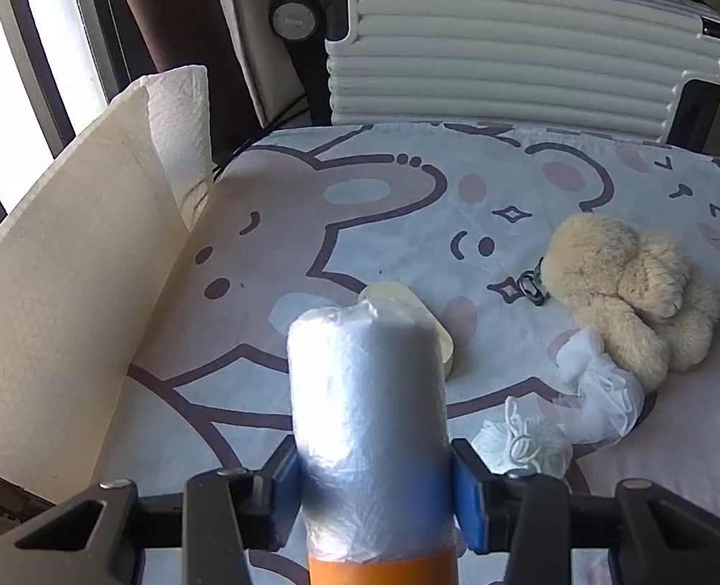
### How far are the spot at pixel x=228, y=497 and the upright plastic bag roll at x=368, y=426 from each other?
4.2 cm.

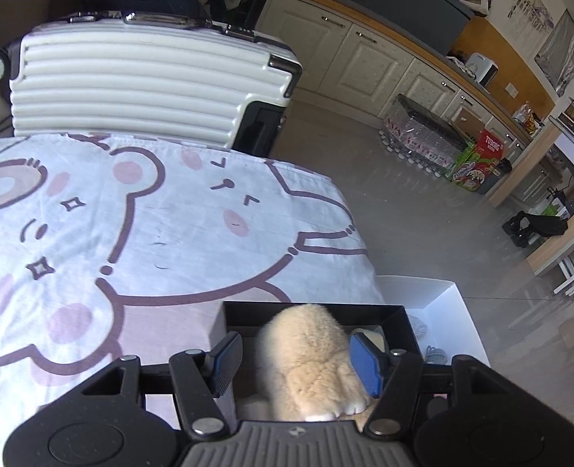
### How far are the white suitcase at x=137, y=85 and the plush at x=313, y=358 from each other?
43.1 cm.

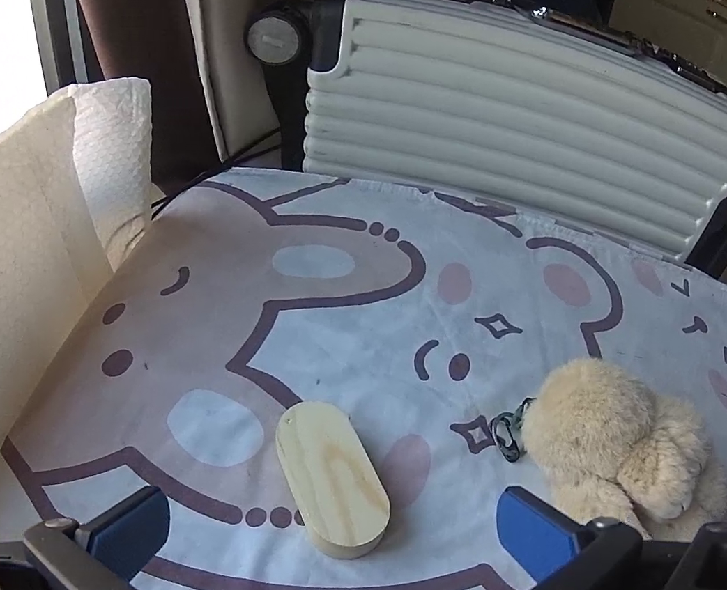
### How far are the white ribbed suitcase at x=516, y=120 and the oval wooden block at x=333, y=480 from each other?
34.8 cm.

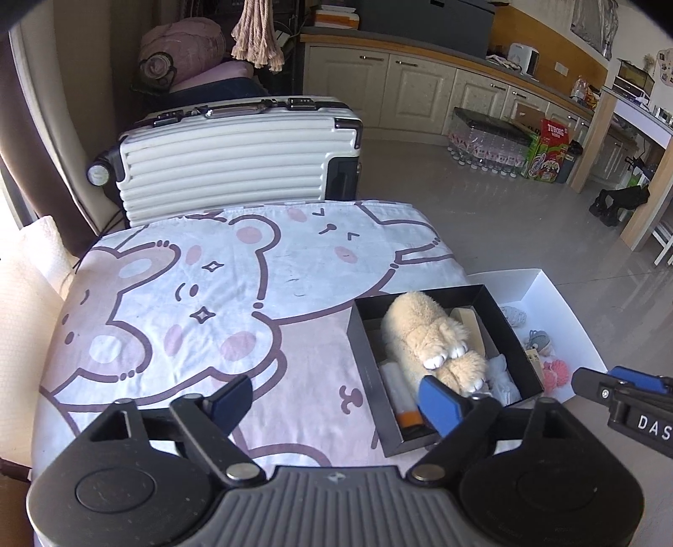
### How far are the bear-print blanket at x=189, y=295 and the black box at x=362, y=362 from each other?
27.7 cm.

